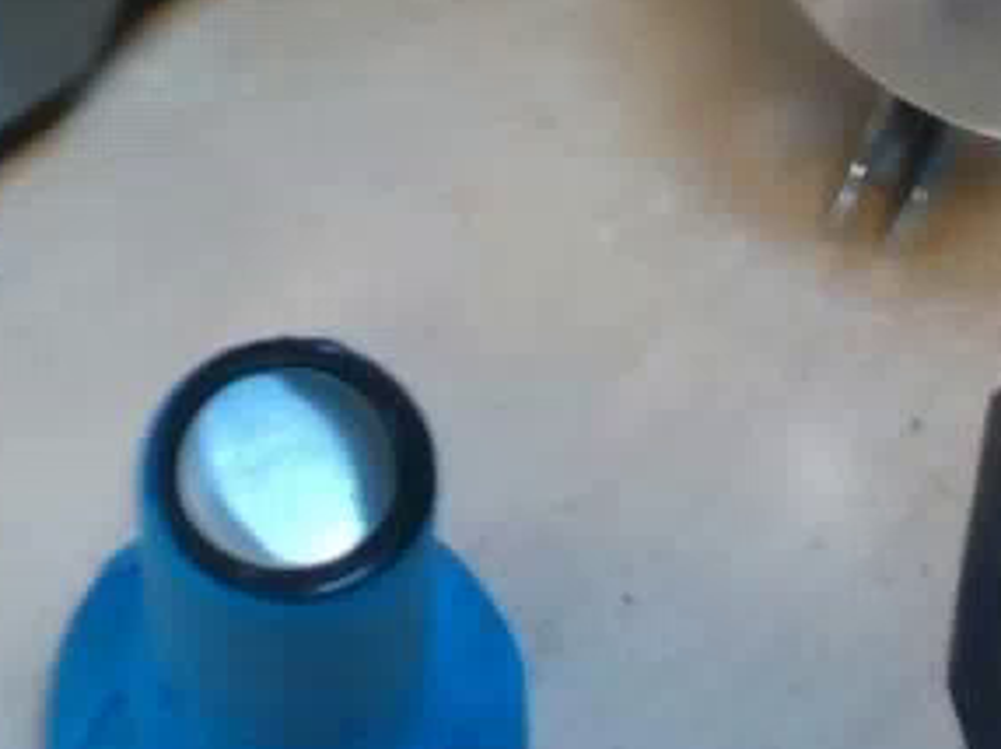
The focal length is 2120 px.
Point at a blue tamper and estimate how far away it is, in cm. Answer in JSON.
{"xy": [285, 701], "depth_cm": 18.1}
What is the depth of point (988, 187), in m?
0.271
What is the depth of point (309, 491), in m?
0.172
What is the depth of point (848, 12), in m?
0.233
